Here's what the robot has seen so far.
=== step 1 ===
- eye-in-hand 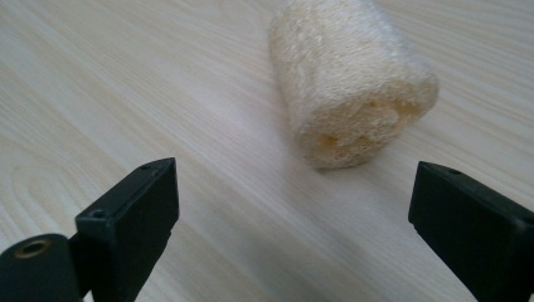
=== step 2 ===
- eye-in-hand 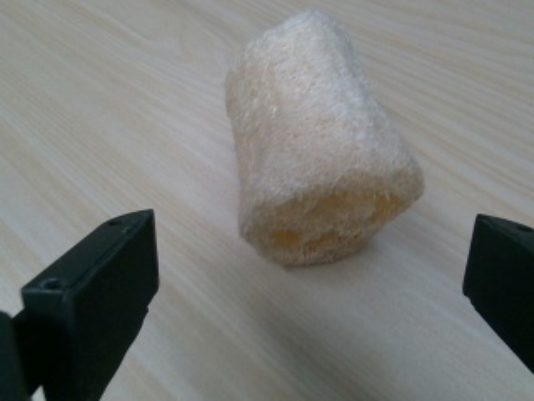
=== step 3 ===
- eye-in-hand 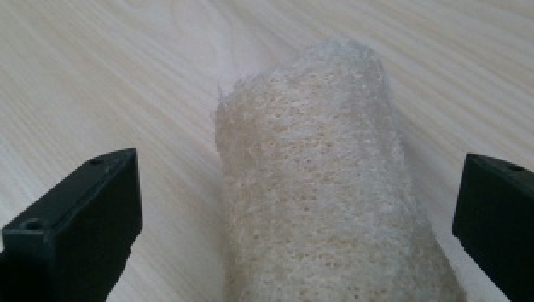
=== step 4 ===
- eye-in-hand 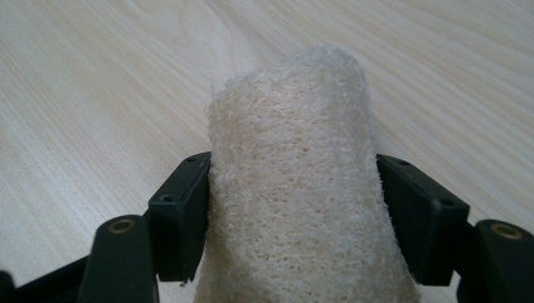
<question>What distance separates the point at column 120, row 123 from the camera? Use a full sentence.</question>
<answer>The depth of the point at column 120, row 123 is 5.4 in.</answer>
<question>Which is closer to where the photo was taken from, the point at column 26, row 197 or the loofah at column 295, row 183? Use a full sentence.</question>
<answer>Of the two, the point at column 26, row 197 and the loofah at column 295, row 183, the one nearest the camera is the loofah at column 295, row 183.</answer>
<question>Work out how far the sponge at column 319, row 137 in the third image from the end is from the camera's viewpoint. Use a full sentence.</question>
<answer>The distance from the camera to the sponge at column 319, row 137 in the third image from the end is 4.3 in.</answer>
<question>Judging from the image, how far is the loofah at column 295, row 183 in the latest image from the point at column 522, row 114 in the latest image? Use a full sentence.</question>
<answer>From the loofah at column 295, row 183 in the latest image to the point at column 522, row 114 in the latest image it is 6.3 in.</answer>
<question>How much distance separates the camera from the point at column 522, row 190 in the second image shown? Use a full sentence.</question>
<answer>Seen from the camera, the point at column 522, row 190 in the second image shown lies at a depth of 6.6 in.</answer>
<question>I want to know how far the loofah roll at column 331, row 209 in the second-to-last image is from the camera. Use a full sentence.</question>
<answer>Looking through the camera, the loofah roll at column 331, row 209 in the second-to-last image is about 3.4 in away.</answer>
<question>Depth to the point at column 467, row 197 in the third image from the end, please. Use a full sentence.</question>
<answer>In camera coordinates, the point at column 467, row 197 in the third image from the end has a depth of 6.6 in.</answer>
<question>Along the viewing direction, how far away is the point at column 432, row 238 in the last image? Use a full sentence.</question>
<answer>The camera sees the point at column 432, row 238 in the last image at a depth of 2.5 in.</answer>
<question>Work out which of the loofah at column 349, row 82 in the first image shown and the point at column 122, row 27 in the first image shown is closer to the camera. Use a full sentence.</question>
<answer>Checking the loofah at column 349, row 82 in the first image shown against the point at column 122, row 27 in the first image shown, the one with less depth is the loofah at column 349, row 82 in the first image shown.</answer>
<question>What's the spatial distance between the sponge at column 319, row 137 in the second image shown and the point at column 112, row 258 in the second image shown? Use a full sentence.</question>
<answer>The distance separating the sponge at column 319, row 137 in the second image shown and the point at column 112, row 258 in the second image shown is roughly 2.6 in.</answer>
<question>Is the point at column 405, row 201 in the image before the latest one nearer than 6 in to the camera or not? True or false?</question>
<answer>True.</answer>
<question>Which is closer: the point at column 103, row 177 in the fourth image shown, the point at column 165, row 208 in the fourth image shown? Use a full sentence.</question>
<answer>Of the point at column 103, row 177 in the fourth image shown and the point at column 165, row 208 in the fourth image shown, nearest the camera position is the point at column 165, row 208 in the fourth image shown.</answer>
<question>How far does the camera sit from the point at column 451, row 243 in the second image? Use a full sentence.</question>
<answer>The camera sees the point at column 451, row 243 in the second image at a depth of 6.2 in.</answer>
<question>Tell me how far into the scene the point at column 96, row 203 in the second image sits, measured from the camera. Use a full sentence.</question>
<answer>Along the camera's viewing axis, the point at column 96, row 203 in the second image is 6.7 in out.</answer>
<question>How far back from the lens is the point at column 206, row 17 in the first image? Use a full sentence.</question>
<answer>The distance from the camera to the point at column 206, row 17 in the first image is 8.3 in.</answer>
